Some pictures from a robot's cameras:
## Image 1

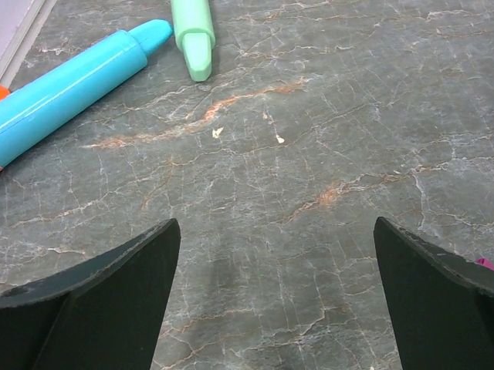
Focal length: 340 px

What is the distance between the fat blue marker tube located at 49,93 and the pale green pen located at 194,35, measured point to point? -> Straight line: 11.2 centimetres.
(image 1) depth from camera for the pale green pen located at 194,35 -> It's 26.7 centimetres away.
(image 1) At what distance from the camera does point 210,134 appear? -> Roughly 25.2 centimetres.
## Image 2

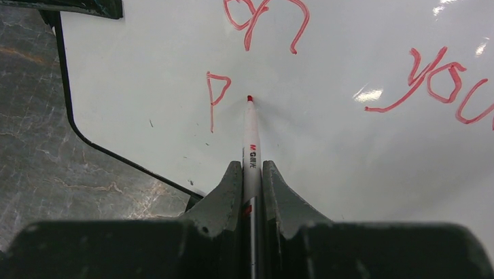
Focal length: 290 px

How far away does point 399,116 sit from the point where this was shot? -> Looks like 16.1 centimetres.
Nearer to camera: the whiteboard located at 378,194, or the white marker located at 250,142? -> The white marker is in front.
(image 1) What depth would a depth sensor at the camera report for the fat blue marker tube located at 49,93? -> It's 24.7 centimetres away.
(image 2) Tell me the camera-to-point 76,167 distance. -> 30.0 centimetres, roughly.
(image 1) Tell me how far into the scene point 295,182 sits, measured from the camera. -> It's about 22.5 centimetres away.
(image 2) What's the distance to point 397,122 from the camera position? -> Roughly 16.3 centimetres.
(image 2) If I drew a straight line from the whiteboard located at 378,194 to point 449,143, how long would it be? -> Somewhere around 5.6 centimetres.
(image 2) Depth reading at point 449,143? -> Looks like 15.9 centimetres.
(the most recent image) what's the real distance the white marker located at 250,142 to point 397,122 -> My estimate is 8.4 centimetres.
